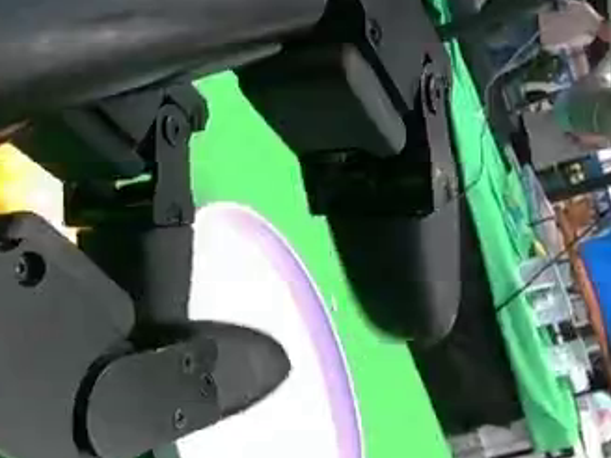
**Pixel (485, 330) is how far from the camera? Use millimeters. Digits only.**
1112

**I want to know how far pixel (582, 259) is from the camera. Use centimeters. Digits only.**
118.7

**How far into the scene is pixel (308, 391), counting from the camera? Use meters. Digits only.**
0.430

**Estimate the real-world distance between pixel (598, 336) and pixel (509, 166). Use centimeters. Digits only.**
39.7

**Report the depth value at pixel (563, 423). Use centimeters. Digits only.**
112.9

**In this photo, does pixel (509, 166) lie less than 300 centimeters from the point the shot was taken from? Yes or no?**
Yes

